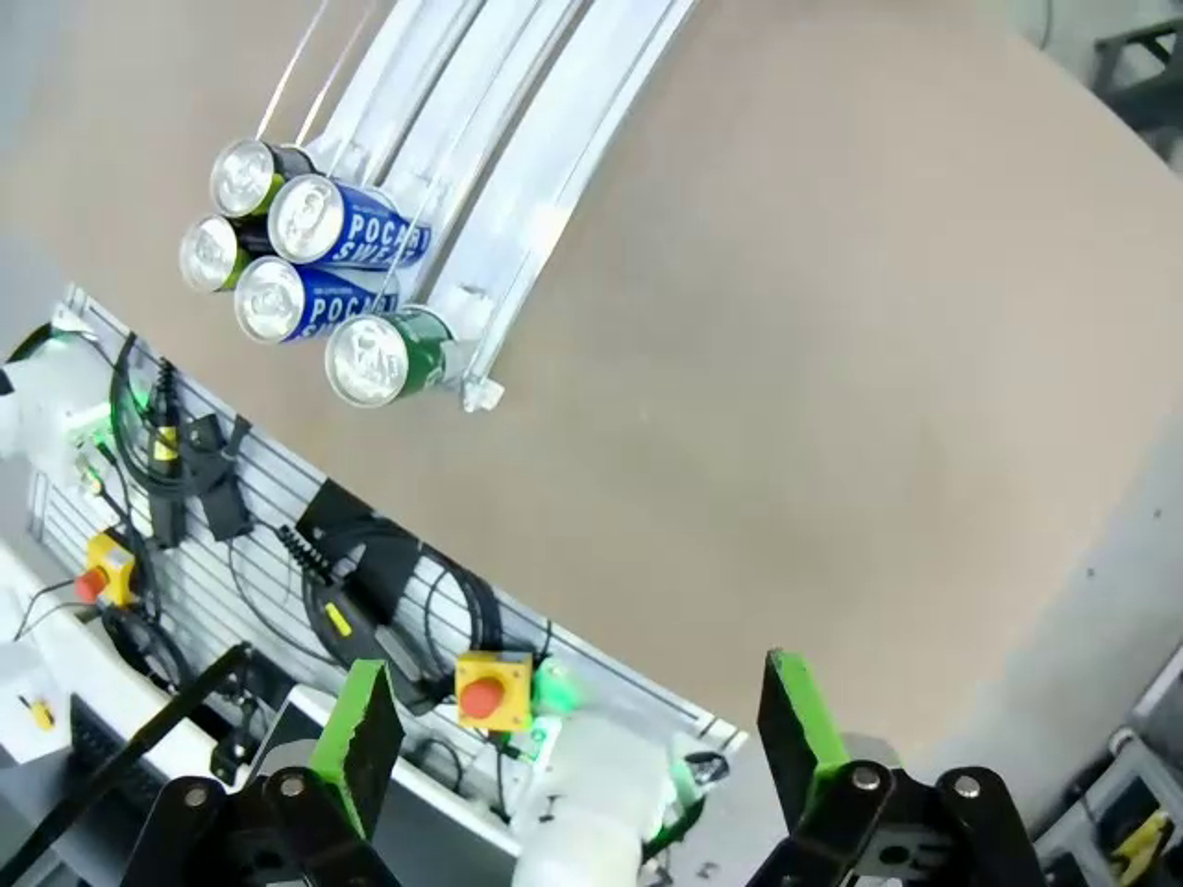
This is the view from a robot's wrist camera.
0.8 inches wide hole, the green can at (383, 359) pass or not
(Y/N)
N

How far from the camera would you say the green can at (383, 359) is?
13.9 inches

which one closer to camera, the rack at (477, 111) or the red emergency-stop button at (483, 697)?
the rack

